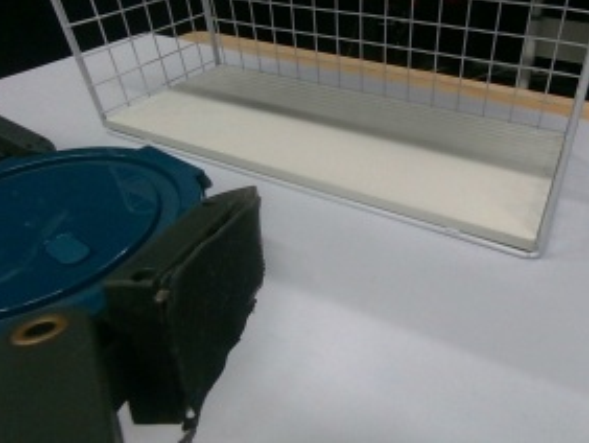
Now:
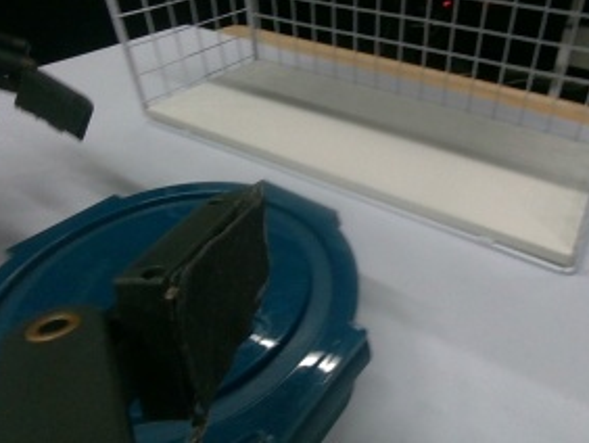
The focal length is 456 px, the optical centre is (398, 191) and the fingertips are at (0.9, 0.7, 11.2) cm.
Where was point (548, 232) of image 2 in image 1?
[512, 220]
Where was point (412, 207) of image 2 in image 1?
[378, 203]
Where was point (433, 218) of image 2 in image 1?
[399, 212]
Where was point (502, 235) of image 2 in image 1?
[467, 225]
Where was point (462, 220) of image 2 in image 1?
[428, 212]
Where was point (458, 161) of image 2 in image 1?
[423, 155]
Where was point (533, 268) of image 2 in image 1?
[499, 255]
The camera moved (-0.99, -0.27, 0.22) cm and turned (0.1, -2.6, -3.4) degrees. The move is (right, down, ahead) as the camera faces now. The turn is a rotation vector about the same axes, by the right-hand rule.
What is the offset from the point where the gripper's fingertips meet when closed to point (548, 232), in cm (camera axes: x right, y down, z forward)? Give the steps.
In image 1: (512, 220)
Lens distortion: small
With the camera's turn undone = (512, 220) rotated by (-0.1, 2.6, 3.4) degrees = (532, 229)
Parallax in x = 532 - 548 = -16 px
Pixels from centre = 532 - 398 = 134 px
Depth = (focal length * move right - pixels from centre * move ahead) / parallax = (456 * (-0.99) - 134 * 0.22) / (-16) = (-451.44 - 29.48) / (-16) = -480.92 / (-16) = 30.1 cm
Right of the camera = (x - centre x) * depth / focal length = (548 - 398) * 30.1 / 456 = 9.9 cm
Down from the camera = (y - centre y) * depth / focal length = (232 - 191) * 30.1 / 456 = 2.7 cm
Offset = (right, down, depth) - fingertips = (9.9, 2.7, 30.1) - (0.9, 0.7, 11.2) = (9.0, 2.0, 18.9) cm
If I closed now, would that point be between the fingertips? no
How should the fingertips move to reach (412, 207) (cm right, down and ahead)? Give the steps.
In image 1: (378, 203)
Lens distortion: small
With the camera's turn undone = (378, 203) rotated by (-0.1, 2.6, 3.4) degrees = (398, 203)
Parallax in x = 398 - 412 = -14 px
Pixels from centre = 398 - 398 = 0 px
Depth = (focal length * move right - pixels from centre * move ahead) / parallax = (456 * (-0.99) - 0 * 0.22) / (-14) = (-451.44 - 0) / (-14) = -451.44 / (-14) = 32.2 cm
Right of the camera = (x - centre x) * depth / focal length = (412 - 398) * 32.2 / 456 = 1.0 cm
Down from the camera = (y - centre y) * depth / focal length = (207 - 191) * 32.2 / 456 = 1.1 cm
Offset = (right, down, depth) - fingertips = (1.0, 1.1, 32.2) - (0.9, 0.7, 11.2) = (0.1, 0.4, 21.0) cm
If I closed now, would that point be between the fingertips? no
